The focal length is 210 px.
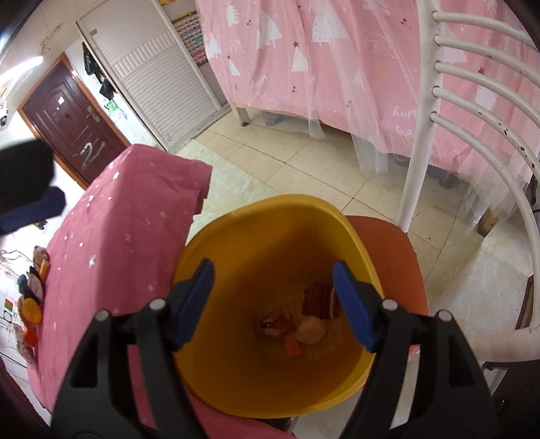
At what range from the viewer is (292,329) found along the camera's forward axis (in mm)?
323

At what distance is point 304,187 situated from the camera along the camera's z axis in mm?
1109

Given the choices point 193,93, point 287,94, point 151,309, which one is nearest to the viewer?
point 151,309

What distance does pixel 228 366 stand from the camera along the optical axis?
0.223m

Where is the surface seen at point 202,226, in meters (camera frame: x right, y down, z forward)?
(-0.432, 0.080, 1.216)

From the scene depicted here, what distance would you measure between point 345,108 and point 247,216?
82.5 centimetres

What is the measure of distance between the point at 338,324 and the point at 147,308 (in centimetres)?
33.9

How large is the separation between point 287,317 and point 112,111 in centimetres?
277.0

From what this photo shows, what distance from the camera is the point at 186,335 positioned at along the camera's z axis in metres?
0.066

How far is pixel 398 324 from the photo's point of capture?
6.1 centimetres

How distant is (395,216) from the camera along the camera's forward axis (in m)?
0.829

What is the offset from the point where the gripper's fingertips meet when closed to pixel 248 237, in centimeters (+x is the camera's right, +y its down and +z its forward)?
(-3.4, -0.5, 14.0)

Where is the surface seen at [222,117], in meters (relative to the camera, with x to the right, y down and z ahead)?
(-0.572, -1.076, 2.111)

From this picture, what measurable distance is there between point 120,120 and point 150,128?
70.2 centimetres

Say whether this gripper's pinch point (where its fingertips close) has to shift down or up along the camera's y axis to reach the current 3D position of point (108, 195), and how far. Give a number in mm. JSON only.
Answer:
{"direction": "up", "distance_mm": 57}

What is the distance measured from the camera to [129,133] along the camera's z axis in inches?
79.47

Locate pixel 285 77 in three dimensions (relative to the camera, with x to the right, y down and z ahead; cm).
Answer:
(6.4, -75.6, 98.4)

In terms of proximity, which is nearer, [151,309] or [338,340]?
[151,309]

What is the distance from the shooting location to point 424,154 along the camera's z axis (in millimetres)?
242

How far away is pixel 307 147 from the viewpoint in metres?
1.291

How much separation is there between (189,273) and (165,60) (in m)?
2.167

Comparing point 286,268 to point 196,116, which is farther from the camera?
point 196,116

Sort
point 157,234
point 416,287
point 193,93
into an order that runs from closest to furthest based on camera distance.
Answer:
1. point 157,234
2. point 416,287
3. point 193,93

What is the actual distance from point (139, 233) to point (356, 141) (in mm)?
934

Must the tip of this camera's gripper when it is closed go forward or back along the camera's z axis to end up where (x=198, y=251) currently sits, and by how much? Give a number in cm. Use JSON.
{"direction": "forward", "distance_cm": 11.7}

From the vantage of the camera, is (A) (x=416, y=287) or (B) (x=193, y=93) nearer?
(A) (x=416, y=287)

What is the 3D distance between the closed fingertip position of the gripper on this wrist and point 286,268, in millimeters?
223
